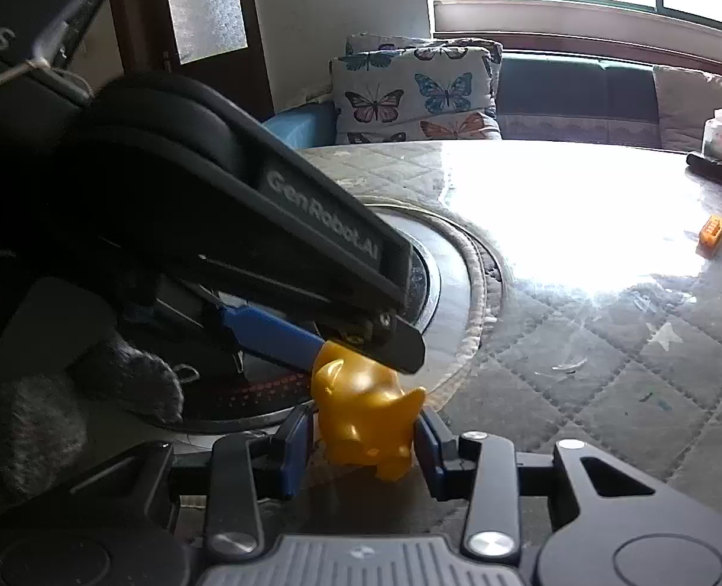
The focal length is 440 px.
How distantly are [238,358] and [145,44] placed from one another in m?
2.62

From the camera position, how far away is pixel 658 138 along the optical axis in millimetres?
1473

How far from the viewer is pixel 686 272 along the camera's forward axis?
243 millimetres

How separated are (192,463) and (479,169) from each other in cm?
41.9

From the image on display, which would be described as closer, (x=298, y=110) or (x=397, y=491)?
(x=397, y=491)

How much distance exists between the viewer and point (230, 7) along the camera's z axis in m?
2.01

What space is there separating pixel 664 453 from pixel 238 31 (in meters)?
2.60

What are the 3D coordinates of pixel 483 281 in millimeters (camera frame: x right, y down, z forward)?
(76, -7, 267)

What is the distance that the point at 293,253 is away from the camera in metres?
0.09

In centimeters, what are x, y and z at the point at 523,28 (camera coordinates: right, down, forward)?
(88.6, -146.6, 198.2)

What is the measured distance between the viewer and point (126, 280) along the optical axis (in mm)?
88

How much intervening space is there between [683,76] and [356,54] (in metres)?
1.37

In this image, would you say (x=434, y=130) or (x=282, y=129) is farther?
(x=434, y=130)

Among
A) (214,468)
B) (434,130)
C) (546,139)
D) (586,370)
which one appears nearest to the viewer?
(214,468)

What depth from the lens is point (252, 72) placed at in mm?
1990

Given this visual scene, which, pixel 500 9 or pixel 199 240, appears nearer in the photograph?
pixel 199 240

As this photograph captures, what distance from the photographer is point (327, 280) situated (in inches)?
3.88

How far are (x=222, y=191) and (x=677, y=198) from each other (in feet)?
1.45

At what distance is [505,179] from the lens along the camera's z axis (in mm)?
410

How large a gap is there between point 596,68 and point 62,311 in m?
1.96

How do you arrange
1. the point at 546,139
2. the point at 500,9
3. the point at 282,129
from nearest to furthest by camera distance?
the point at 282,129, the point at 546,139, the point at 500,9

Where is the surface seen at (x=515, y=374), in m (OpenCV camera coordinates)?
(0.073, 0.038, 0.196)

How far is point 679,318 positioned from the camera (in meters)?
0.21
